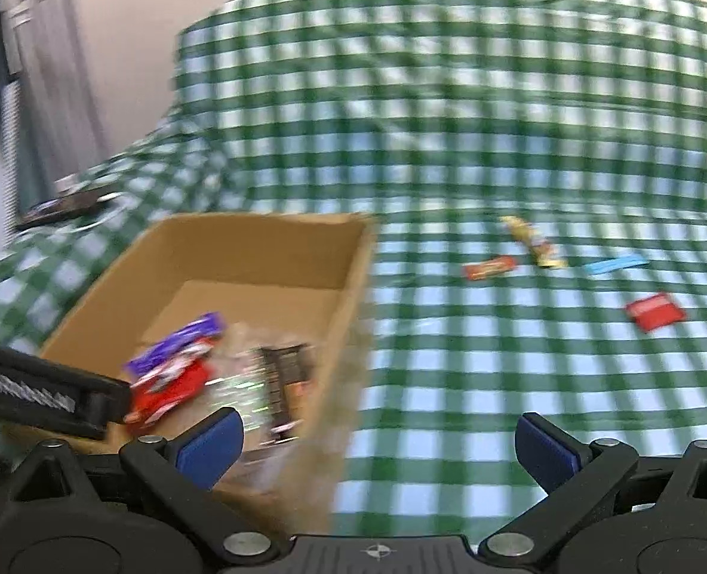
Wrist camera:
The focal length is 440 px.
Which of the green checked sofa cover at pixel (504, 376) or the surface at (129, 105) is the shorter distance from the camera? The closer one is the green checked sofa cover at pixel (504, 376).
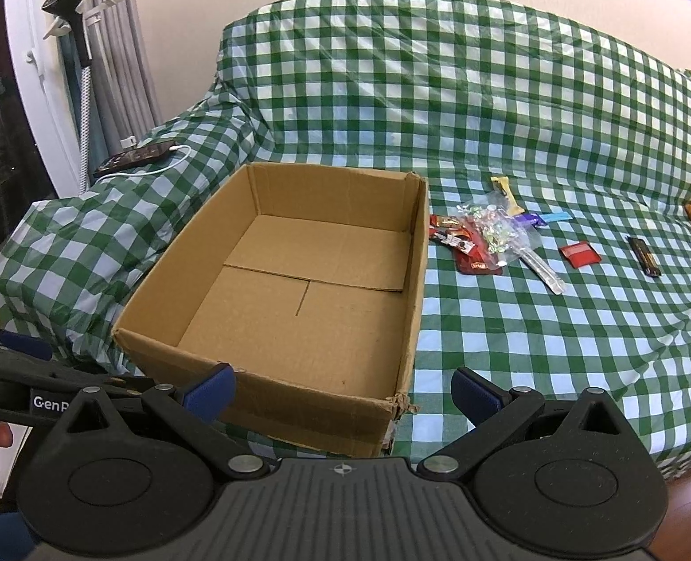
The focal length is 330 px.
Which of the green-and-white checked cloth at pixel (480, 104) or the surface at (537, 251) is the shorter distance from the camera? The closer one is the surface at (537, 251).
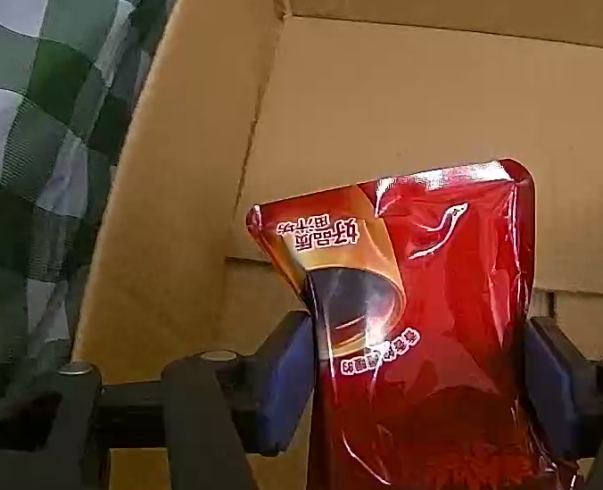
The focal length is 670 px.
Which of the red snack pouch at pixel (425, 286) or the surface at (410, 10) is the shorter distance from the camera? The closer one is the red snack pouch at pixel (425, 286).
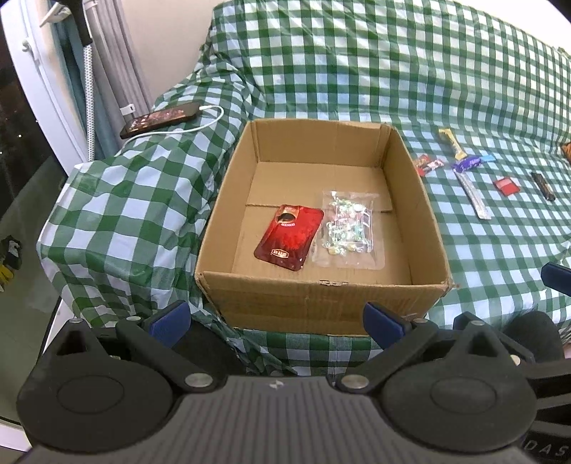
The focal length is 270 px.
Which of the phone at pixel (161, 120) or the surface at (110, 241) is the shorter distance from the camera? The closer one is the surface at (110, 241).
